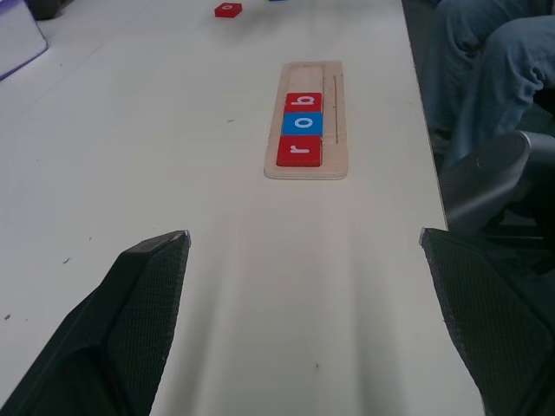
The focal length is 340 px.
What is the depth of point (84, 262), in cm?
19.7
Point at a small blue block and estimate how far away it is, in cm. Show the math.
Position in the image: (297, 123)
Edge pixels: (283, 123), (322, 124)
Size in the image = √((322 - 283)² + (124 - 123)²) = 39 px
Real size ≈ 3.0 cm
Distance from the camera = focal length · real size / size in the image = 340 · 3.0 / 39 = 26.2 cm
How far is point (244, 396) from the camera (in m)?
0.146
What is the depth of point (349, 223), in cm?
20.3
